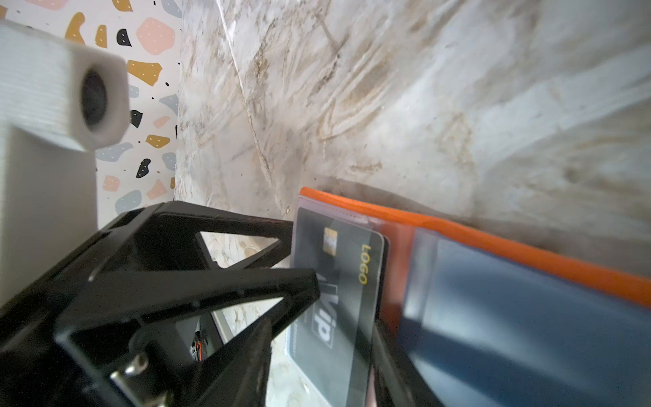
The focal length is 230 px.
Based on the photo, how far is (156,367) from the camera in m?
0.083

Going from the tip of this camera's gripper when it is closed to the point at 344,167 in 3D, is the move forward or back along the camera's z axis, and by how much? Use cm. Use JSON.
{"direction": "forward", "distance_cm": 2.5}

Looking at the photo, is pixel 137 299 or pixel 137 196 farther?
pixel 137 196

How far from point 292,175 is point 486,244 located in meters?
0.112

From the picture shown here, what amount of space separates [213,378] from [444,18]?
15.5 cm

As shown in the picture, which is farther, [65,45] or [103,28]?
[103,28]

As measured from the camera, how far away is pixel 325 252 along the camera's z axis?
0.353 ft

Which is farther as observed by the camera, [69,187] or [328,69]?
[328,69]

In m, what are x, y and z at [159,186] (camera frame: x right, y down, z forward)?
(-0.367, -0.032, 0.516)

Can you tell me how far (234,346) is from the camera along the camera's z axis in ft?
0.320

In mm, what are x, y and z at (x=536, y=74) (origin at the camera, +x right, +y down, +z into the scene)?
(61, -34, 64)

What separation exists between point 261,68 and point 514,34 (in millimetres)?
167

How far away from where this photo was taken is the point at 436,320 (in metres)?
0.080

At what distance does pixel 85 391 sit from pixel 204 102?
0.303 m

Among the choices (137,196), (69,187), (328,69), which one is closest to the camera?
(69,187)

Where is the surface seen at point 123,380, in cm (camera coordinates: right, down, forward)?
(-6.2, 5.3, 7.2)

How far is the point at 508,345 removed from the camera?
68mm

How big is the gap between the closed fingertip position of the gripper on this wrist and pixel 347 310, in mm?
14

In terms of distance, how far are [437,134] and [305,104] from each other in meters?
0.085

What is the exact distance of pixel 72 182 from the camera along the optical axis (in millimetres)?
91

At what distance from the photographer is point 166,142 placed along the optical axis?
496 millimetres

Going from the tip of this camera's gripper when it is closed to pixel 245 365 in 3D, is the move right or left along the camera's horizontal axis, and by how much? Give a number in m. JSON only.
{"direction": "left", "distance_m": 0.022}

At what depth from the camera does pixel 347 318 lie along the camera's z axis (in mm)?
99

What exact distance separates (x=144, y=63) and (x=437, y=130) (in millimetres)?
561

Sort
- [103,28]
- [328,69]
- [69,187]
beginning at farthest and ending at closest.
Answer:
[103,28], [328,69], [69,187]

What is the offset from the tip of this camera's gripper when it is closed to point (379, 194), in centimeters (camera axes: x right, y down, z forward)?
(2.7, -5.3, 0.9)

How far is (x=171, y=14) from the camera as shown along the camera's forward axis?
432 mm
